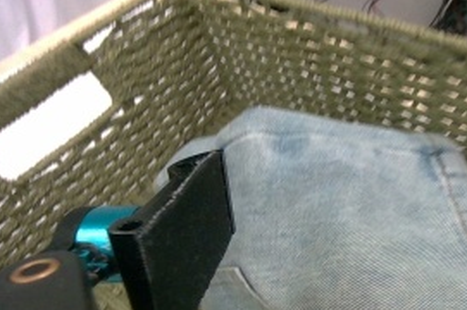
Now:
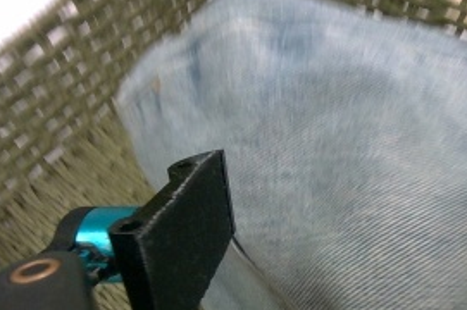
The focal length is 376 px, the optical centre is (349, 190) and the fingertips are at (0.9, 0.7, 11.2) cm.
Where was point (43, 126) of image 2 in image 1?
[86, 201]
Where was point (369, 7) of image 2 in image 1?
[349, 118]
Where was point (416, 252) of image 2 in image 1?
[369, 282]
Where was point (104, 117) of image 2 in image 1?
[132, 193]
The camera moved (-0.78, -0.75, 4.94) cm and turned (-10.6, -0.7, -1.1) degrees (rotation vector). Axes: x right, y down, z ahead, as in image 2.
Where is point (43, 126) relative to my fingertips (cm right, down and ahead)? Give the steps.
Same point in image 1: (86, 201)
Lens distortion: small
Without the rotation = (86, 201) rotated by (10.6, 0.7, 1.1) degrees = (90, 126)
Disparity in x = 90 - 43 = 47 px
Pixels from centre = 90 - 349 = -259 px
Depth = (focal length * move right - pixels from centre * move ahead) / disparity = (376 * (-0.78) - (-259) * 4.94) / 47 = (-293.28 - (-1279.46)) / 47 = 986.18 / 47 = 21.0 cm
Right of the camera ~ -17.3 cm
Down from the camera ~ -3.6 cm
Offset = (right, down, depth) - fingertips = (-17.3, -3.6, 21.0) - (0.9, 0.7, 11.2) = (-18.2, -4.3, 9.8) cm
Is that point where the fingertips would close? no
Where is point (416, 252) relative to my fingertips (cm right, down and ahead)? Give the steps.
Same point in image 1: (369, 282)
Lens distortion: small
Without the rotation = (369, 282) rotated by (10.6, 0.7, 1.1) degrees = (372, 211)
Disparity in x = 372 - 416 = -44 px
Pixels from centre = 372 - 349 = 23 px
Depth = (focal length * move right - pixels from centre * move ahead) / disparity = (376 * (-0.78) - 23 * 4.94) / (-44) = (-293.28 - 113.62) / (-44) = -406.9 / (-44) = 9.2 cm
Right of the camera = (x - centre x) * depth / focal length = (416 - 349) * 9.2 / 376 = 1.6 cm
Down from the camera = (y - centre y) * depth / focal length = (252 - 190) * 9.2 / 376 = 1.5 cm
Offset = (right, down, depth) - fingertips = (1.6, 1.5, 9.2) - (0.9, 0.7, 11.2) = (0.7, 0.8, -2.0) cm
Is that point where the fingertips would close? yes
